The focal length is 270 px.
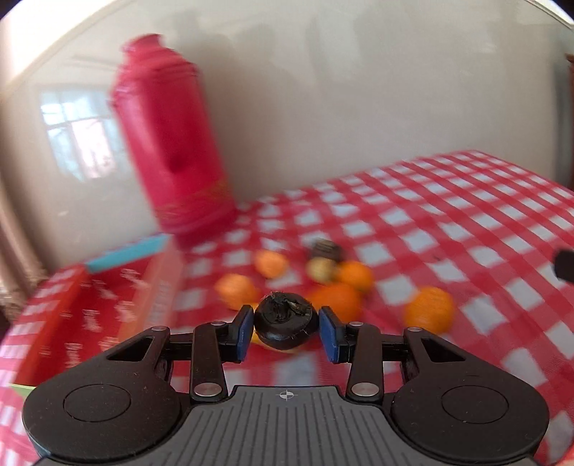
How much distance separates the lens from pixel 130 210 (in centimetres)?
51.9

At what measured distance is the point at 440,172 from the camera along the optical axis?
1.422ft

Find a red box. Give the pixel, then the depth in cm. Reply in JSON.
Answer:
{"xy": [82, 305], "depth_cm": 29.7}

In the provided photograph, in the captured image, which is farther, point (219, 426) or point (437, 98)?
point (437, 98)

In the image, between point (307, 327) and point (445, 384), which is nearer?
point (445, 384)

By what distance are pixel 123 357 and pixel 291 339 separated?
8.5 cm

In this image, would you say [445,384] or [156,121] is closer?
[445,384]

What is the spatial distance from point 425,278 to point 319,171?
0.363 metres

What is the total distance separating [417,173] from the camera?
0.451 m

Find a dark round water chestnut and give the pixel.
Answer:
(285, 324)

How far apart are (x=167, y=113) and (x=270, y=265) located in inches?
9.71

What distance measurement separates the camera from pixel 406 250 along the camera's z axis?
0.890 feet

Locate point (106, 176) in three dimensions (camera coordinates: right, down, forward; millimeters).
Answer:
(-396, -156, 476)

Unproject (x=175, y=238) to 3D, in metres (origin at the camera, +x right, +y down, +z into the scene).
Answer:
(-0.176, -0.014, 0.401)

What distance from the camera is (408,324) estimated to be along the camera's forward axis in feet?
0.570

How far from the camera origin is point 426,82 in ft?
1.487

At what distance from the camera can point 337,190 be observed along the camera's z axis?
18.29 inches

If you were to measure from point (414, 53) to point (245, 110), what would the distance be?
392 mm

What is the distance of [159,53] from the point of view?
0.938 ft
